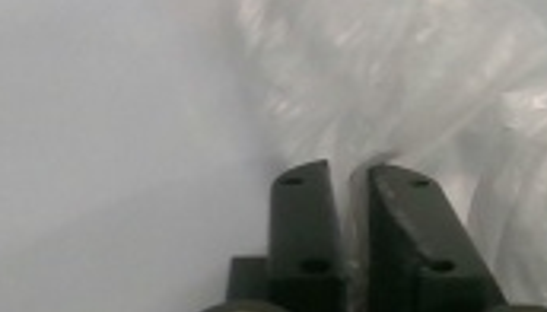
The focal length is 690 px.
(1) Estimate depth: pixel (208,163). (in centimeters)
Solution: 10.9 cm from the camera.
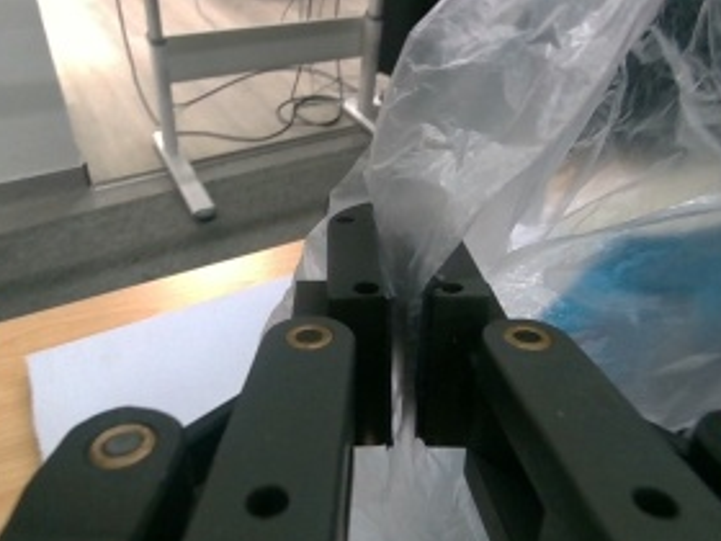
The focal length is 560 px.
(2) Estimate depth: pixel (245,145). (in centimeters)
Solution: 194.8 cm from the camera.
